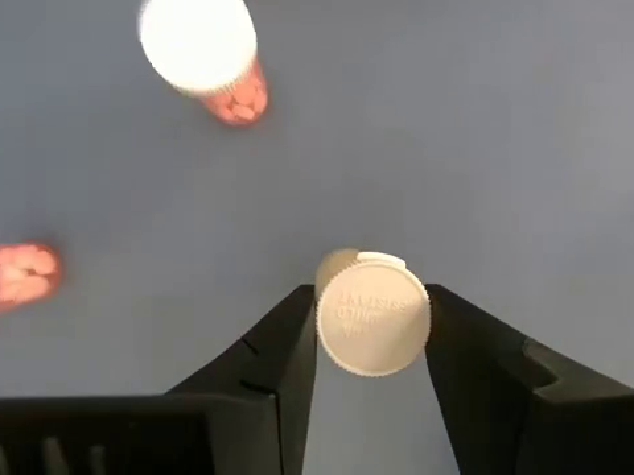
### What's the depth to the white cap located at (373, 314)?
The camera is 3.8 in from the white cap located at (373, 314).

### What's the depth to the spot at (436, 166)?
The camera is 6.6 in from the spot at (436, 166).

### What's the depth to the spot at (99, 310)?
The camera is 6.7 in from the spot at (99, 310).

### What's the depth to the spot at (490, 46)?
The camera is 6.5 in from the spot at (490, 46).

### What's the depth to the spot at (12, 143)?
The camera is 6.6 in from the spot at (12, 143).

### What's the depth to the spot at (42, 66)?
The camera is 6.6 in from the spot at (42, 66).

